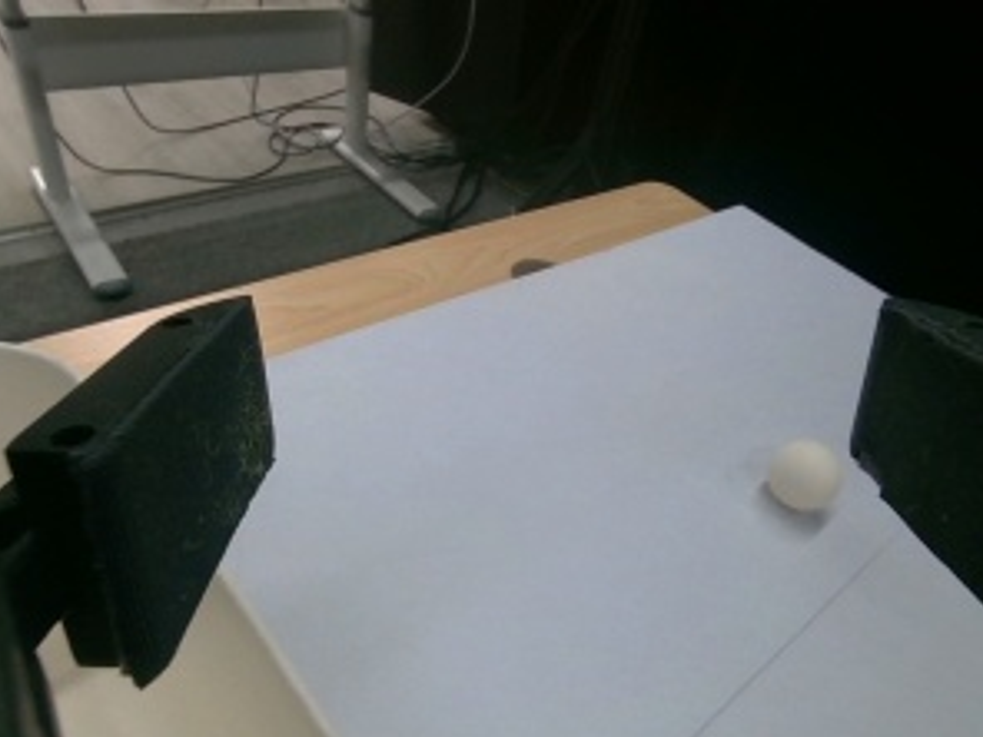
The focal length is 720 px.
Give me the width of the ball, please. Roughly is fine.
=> 4 cm
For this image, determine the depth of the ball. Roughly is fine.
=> Around 39 cm.
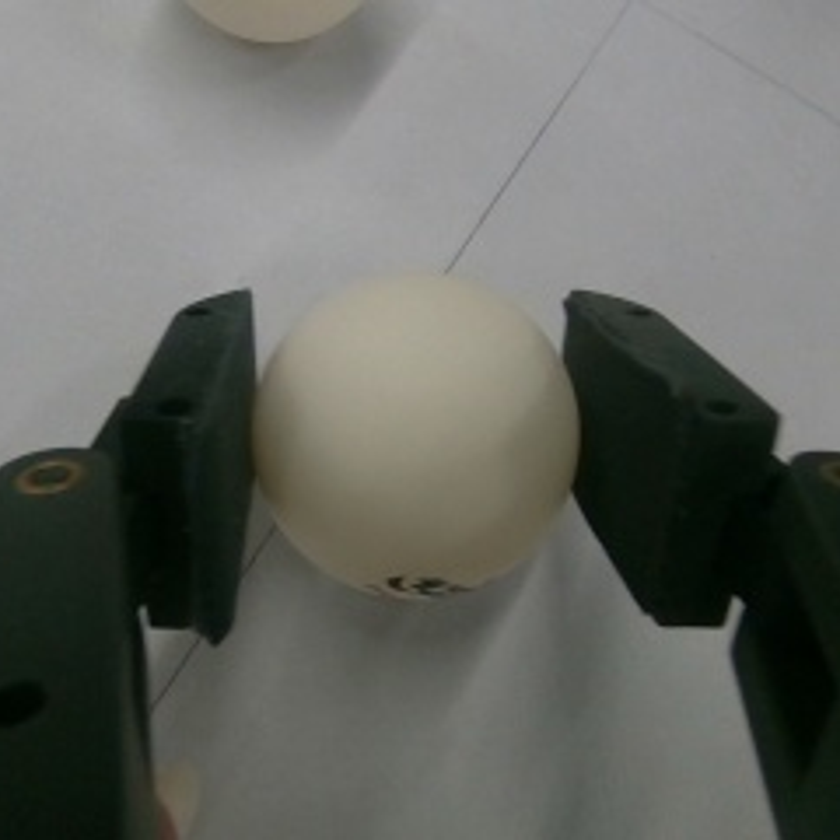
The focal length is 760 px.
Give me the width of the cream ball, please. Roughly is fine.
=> 4 cm
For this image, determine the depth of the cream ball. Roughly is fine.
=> Around 8 cm.
